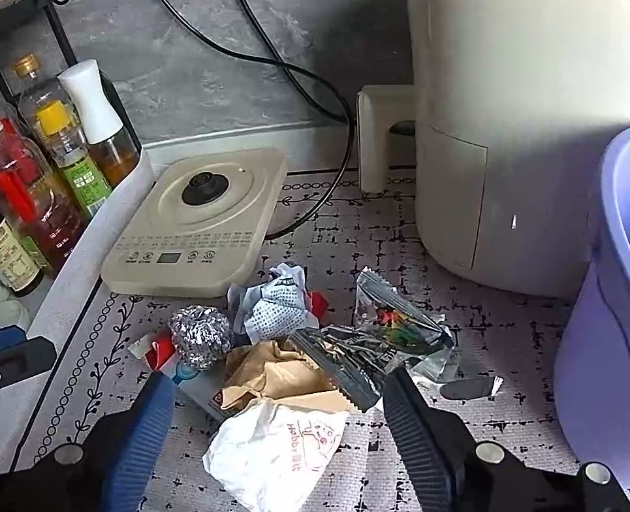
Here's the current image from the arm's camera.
(1) How far from the camera would you say the white wrapper @ (276, 450) is?
Solution: 23.0 cm.
(2) Depth to the spot at pixel (399, 428), please.
Solution: 10.4 cm.
(3) Which object, the spot at pixel (496, 198) or the spot at pixel (326, 277), has more distance to the camera?
Solution: The spot at pixel (326, 277).
(4) How far back from the lens is the spot at pixel (589, 232)?
Solution: 15.1 cm.
(5) From where this photo was taken, how far away is the spot at pixel (152, 200)?
Solution: 45.7 cm.
(6) Give me the range from the camera to the spot at pixel (296, 440).
Solution: 23.4 cm.
(7) In this picture, how far from the camera is the spot at pixel (304, 340)?
Solution: 23.3 cm.
(8) Calculate the distance from the spot at pixel (304, 340) to the white wrapper @ (276, 450).
Solution: 7.4 cm.
